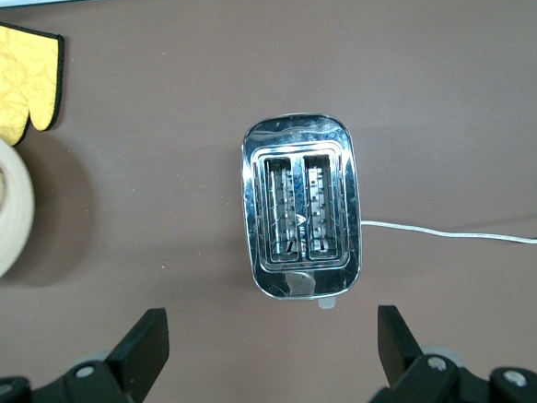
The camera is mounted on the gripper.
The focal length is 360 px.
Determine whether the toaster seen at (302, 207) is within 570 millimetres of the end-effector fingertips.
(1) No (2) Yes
2

